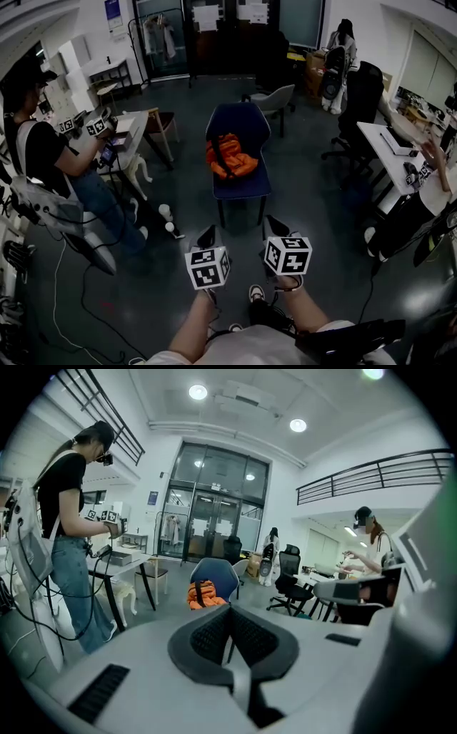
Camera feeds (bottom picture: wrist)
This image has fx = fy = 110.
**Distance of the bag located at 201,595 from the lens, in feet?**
around 2.6 feet

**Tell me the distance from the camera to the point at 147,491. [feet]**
around 9.0 feet

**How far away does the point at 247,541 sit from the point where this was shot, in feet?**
around 13.1 feet

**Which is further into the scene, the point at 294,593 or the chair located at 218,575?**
the point at 294,593

